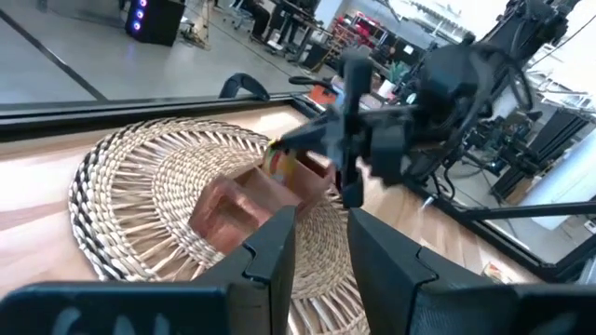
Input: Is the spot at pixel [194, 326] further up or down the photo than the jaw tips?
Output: Down.
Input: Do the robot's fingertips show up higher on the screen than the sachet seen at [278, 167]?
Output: No.
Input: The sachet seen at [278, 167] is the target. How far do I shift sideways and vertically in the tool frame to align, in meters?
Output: Left: 0.037 meters, down: 0.067 meters.
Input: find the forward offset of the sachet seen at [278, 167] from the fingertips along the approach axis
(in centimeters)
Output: 25.0 centimeters.
